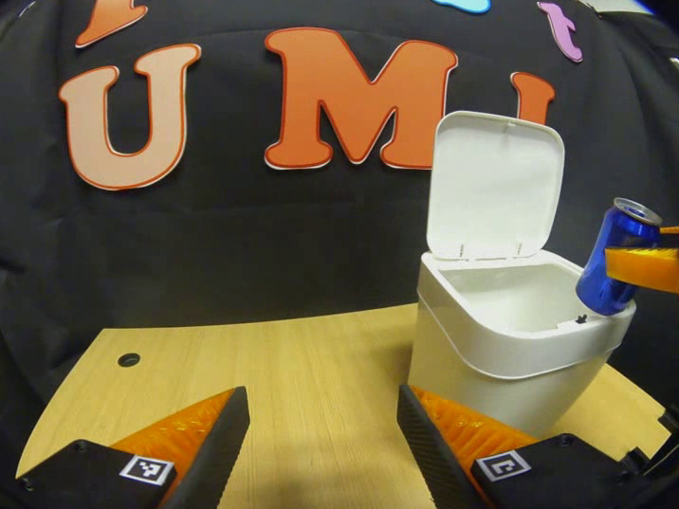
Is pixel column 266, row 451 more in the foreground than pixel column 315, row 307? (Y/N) Y.
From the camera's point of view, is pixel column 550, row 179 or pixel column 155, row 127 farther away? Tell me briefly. pixel column 155, row 127
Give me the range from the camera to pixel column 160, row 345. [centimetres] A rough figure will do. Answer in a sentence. Pixel column 160, row 345 sits about 56 centimetres away.
